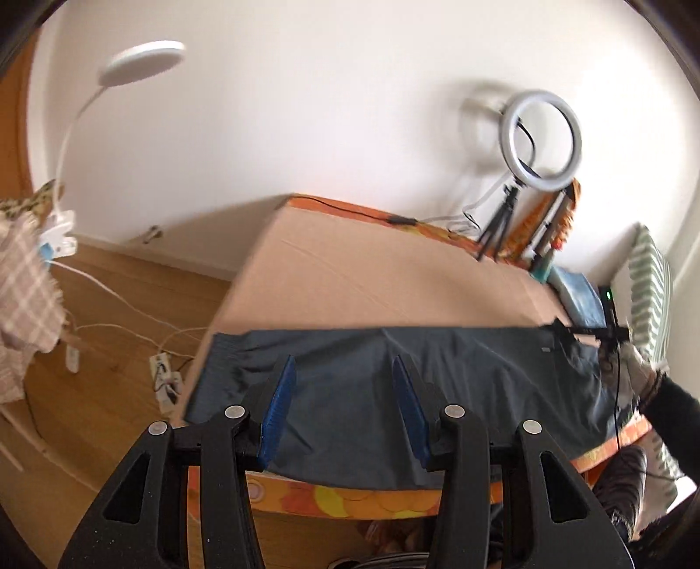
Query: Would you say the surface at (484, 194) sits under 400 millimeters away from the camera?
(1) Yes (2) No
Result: 2
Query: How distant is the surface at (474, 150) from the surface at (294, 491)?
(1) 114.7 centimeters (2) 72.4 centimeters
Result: 2
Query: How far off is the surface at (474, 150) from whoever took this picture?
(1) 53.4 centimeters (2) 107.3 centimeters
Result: 1
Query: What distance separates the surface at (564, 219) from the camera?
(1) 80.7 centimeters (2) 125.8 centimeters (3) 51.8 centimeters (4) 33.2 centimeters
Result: 3
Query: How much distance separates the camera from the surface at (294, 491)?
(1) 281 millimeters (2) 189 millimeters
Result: 2
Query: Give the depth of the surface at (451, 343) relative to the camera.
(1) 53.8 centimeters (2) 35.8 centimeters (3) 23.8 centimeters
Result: 2
